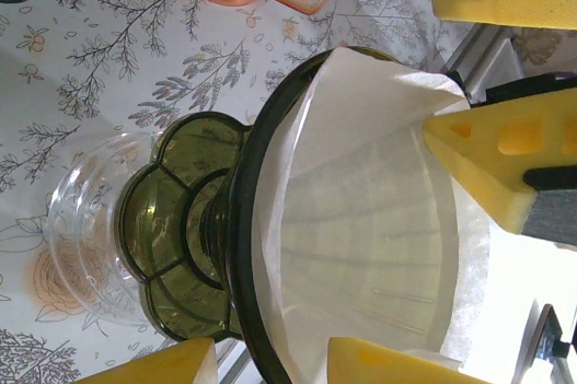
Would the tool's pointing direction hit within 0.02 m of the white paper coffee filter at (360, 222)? No
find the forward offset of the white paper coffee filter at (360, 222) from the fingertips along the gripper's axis Looks like 62 mm.
